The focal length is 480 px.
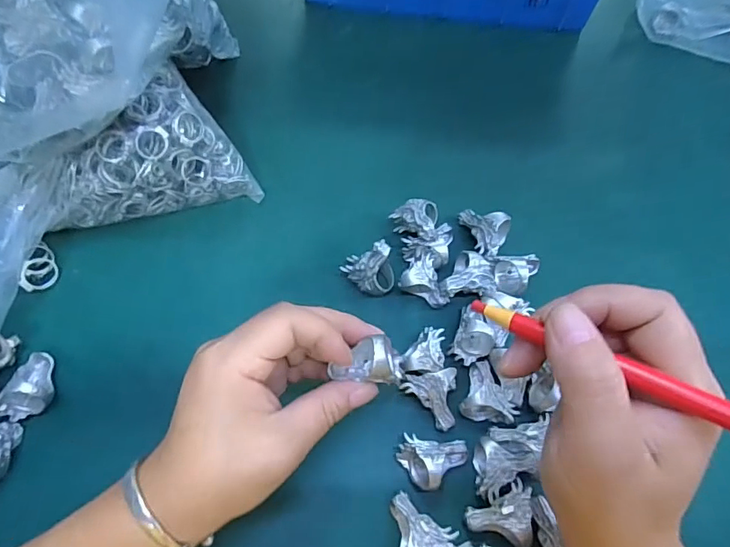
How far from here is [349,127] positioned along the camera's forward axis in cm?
40.0

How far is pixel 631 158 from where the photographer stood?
1.305ft

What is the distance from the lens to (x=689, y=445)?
0.165 metres

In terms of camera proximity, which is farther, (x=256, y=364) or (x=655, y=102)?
(x=655, y=102)

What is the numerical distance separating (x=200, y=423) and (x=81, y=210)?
0.651ft

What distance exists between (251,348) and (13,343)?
19.5cm

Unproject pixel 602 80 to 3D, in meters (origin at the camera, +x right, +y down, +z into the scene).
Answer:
(0.222, -0.181, 0.441)

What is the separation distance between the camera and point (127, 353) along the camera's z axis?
1.049 ft

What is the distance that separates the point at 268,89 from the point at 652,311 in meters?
0.354

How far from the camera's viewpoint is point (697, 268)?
0.355 meters

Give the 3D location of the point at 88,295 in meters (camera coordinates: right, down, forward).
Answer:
(-0.191, 0.015, 0.331)

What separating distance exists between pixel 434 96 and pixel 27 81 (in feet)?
0.969

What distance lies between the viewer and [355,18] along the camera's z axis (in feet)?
1.490

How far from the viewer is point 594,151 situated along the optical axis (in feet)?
1.327

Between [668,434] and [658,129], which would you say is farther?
[658,129]

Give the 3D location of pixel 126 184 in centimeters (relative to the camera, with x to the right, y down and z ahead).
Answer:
(-16.0, -6.0, 32.0)

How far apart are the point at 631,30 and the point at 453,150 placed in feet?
0.804

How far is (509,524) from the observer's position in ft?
0.854

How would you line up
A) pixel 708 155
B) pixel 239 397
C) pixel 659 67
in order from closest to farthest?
pixel 239 397 < pixel 708 155 < pixel 659 67

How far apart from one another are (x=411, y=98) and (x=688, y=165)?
23.5cm

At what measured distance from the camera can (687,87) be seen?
1.430ft

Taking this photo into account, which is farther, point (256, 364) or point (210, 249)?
point (210, 249)

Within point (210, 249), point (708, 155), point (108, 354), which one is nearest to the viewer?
point (108, 354)
